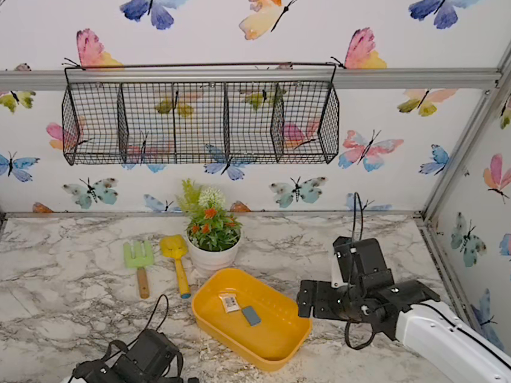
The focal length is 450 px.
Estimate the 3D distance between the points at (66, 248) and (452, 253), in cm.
100.0
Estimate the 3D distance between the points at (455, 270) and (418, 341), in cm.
72.3
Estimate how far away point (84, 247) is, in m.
1.16
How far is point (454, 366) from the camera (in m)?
0.53
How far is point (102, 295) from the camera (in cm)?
107.4
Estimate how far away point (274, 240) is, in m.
1.19
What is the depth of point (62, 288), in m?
1.08
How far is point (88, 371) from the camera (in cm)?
60.9
